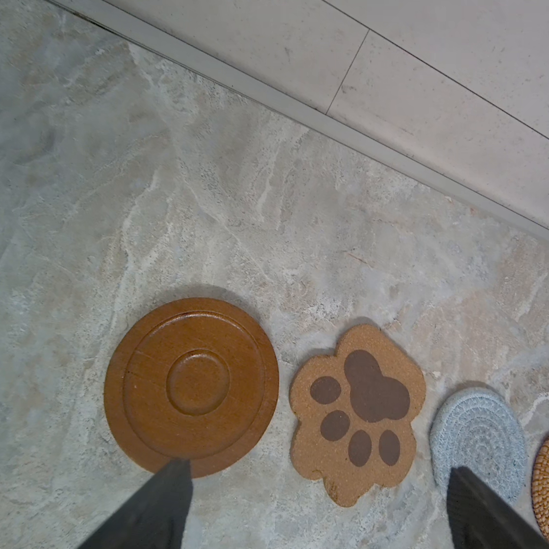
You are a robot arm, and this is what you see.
<question>Which side edge of the image, right or left, would the blue-grey knit round coaster at (x=478, y=438) reach first if pushed sideways along the shortest route out?</question>
<answer>right</answer>
<question>From the camera's view, to sweep the brown disc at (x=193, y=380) away from the gripper, do you sweep to the left?</question>
<answer>yes</answer>
<question>If the left and right halves of the photo were swapped, would the blue-grey knit round coaster at (x=478, y=438) end up in the left half?</question>
<answer>yes</answer>
